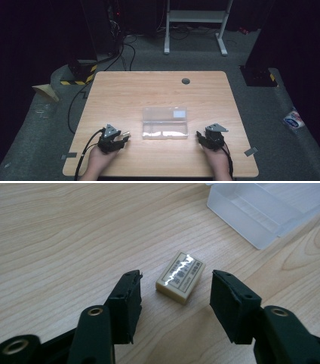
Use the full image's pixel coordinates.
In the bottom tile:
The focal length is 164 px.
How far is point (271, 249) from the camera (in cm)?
14.1
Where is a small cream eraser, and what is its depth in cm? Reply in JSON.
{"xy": [181, 277], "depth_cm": 11.0}
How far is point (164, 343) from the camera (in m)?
0.10
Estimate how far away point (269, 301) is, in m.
0.12
